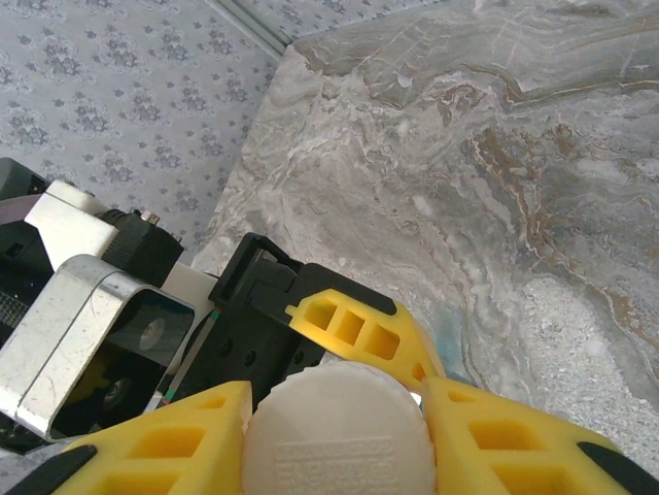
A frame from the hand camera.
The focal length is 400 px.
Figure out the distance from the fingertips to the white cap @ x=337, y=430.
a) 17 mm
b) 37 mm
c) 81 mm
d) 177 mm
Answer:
a)
